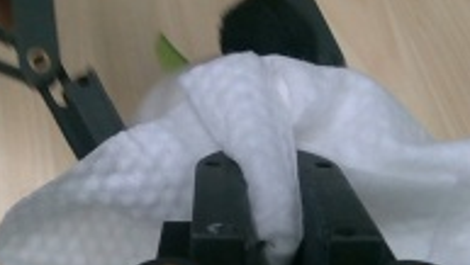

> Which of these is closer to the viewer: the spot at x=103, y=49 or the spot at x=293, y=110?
spot at x=293, y=110
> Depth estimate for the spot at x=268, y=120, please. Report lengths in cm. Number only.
10.4
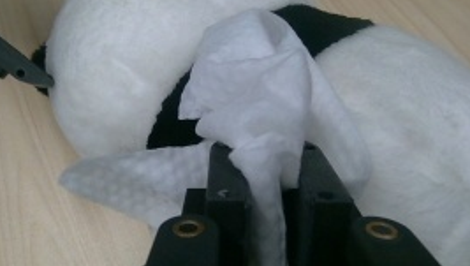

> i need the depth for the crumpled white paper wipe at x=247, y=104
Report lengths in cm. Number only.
9.9
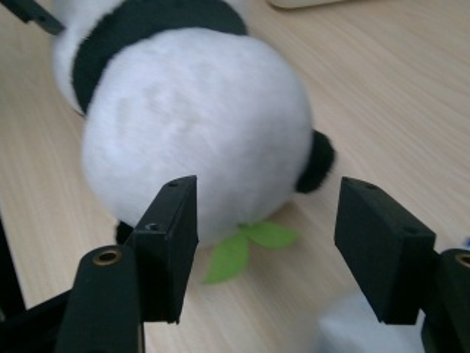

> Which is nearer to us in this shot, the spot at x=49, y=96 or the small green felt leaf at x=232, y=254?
small green felt leaf at x=232, y=254
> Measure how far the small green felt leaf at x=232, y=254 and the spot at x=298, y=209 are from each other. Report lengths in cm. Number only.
8.8
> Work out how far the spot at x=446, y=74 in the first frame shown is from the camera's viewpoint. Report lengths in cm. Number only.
30.3
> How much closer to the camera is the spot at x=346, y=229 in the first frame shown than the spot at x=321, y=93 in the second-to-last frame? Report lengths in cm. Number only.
2.9
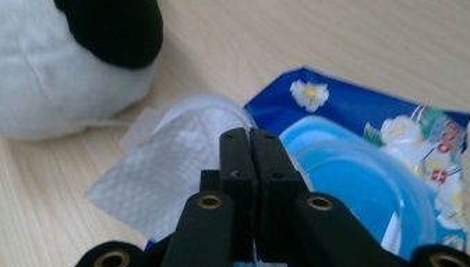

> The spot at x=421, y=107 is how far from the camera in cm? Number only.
16.4
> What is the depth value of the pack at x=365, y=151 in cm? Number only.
16.4
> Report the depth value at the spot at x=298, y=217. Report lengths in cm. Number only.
6.9
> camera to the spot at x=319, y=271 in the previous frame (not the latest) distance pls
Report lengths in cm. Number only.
21.1
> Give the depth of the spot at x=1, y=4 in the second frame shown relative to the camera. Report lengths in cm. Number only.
30.2
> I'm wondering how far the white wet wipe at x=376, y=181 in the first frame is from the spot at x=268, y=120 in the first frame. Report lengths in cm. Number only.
2.6
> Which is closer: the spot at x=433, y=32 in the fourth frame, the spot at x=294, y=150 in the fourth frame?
spot at x=294, y=150 in the fourth frame
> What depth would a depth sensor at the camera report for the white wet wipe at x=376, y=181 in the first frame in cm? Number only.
11.0
